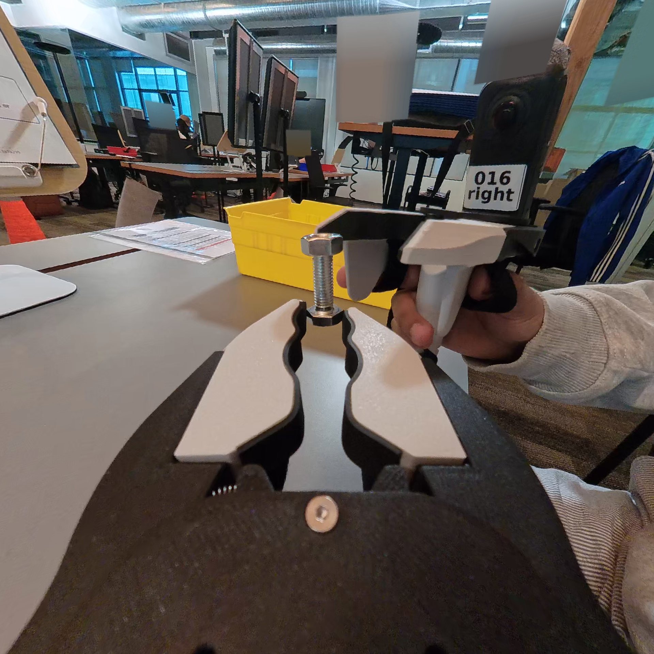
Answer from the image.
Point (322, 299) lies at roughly 126 millimetres from the camera.
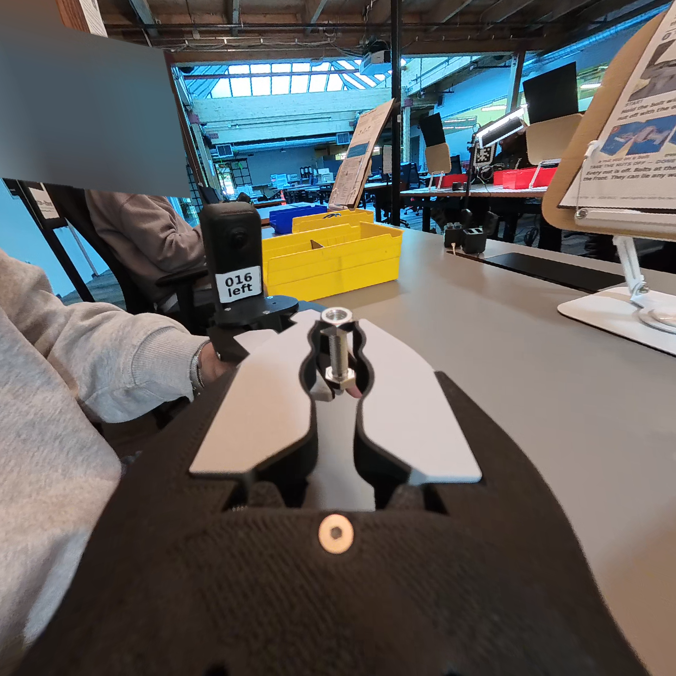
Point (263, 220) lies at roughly 1815 millimetres from the camera.
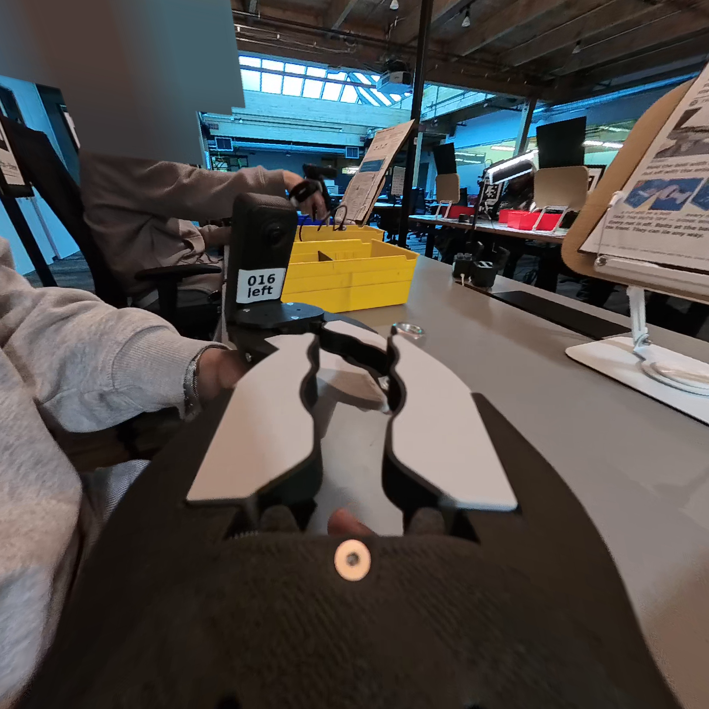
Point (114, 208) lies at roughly 834 millimetres from the camera.
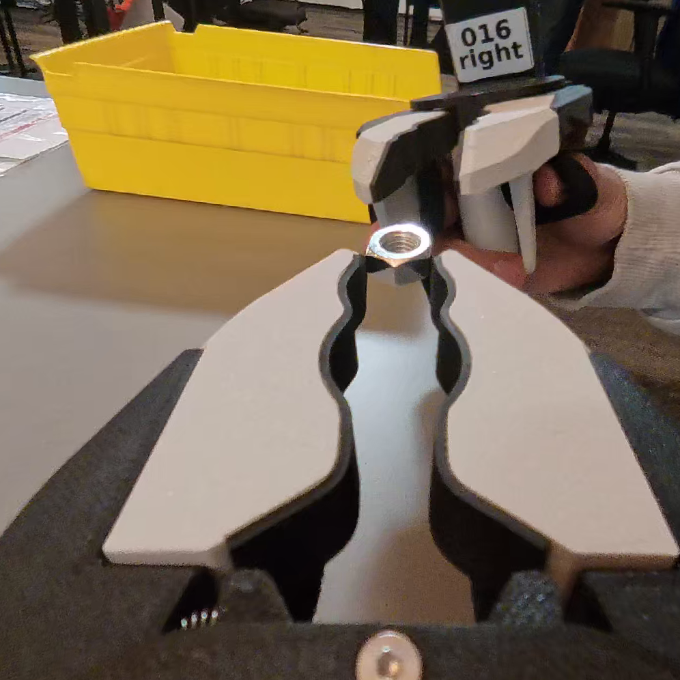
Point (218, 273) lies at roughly 375 millimetres from the camera.
